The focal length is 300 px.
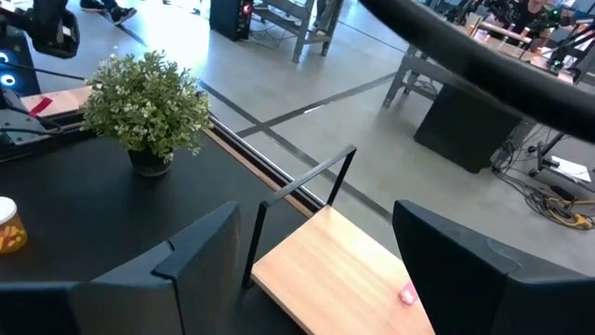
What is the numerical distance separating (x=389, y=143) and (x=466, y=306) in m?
2.644

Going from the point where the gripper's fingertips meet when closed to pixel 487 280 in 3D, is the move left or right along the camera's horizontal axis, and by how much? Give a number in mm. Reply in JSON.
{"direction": "right", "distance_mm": 29}

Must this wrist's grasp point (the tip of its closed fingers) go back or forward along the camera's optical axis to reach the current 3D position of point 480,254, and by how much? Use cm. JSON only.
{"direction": "back", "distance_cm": 4.3}

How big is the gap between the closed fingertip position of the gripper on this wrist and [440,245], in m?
0.041

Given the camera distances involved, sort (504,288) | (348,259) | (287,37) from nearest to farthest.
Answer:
(504,288) < (348,259) < (287,37)

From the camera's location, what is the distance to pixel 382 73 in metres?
3.775

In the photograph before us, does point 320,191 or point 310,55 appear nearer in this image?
point 320,191

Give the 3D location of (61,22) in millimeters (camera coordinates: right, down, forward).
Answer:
(-279, -170, 357)

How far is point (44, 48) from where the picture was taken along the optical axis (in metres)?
0.365

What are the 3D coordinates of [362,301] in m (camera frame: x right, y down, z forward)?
(0.092, 0.189, 0.421)

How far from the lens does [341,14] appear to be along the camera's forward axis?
4409 millimetres

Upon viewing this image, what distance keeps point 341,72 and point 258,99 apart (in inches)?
53.66

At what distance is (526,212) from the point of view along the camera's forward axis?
228.5 cm

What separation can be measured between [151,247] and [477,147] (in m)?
2.597

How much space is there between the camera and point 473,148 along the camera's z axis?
8.021ft

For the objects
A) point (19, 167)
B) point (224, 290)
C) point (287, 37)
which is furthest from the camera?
point (287, 37)

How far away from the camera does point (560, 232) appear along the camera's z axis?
7.195 feet

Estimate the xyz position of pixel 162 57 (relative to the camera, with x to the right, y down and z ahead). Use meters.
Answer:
(-0.214, -0.173, 0.482)

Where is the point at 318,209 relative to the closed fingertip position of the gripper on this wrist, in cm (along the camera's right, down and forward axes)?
(3.2, 6.6, 47.1)

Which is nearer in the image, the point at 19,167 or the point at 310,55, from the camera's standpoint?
the point at 19,167

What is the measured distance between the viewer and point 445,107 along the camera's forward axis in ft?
8.032

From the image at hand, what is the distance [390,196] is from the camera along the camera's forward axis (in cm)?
205.3

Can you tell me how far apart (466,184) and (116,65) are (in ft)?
8.367

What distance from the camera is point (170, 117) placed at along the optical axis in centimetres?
45.6

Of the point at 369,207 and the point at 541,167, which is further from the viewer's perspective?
the point at 541,167

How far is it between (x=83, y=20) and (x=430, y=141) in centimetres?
364.7

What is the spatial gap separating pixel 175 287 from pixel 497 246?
72 millimetres
